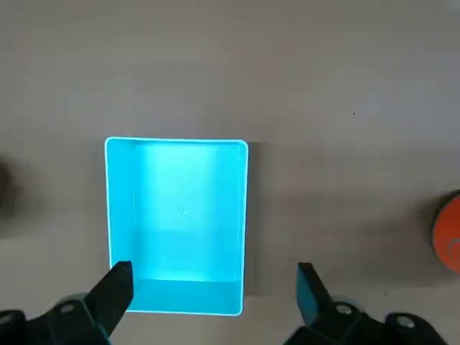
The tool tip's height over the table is 421 mm.
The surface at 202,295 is 50 mm above the table.
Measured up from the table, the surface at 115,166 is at 74 mm.
